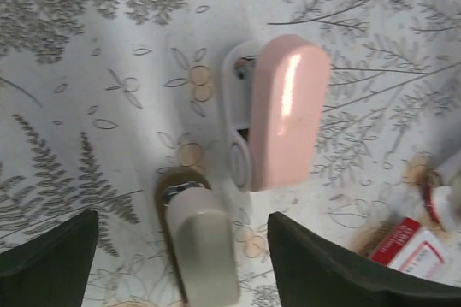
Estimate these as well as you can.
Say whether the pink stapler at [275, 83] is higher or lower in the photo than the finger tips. higher
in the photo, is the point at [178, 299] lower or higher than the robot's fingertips lower
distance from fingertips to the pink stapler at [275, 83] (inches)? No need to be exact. 3
